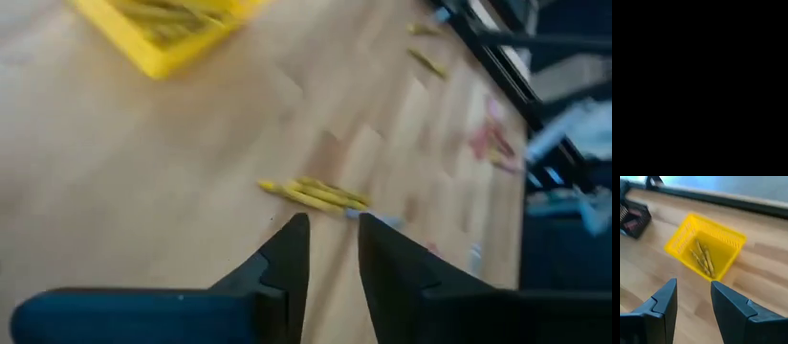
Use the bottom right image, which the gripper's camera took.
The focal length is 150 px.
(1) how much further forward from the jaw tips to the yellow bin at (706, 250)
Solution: Around 255 millimetres forward.
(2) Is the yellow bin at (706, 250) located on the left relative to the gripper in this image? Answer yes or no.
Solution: no
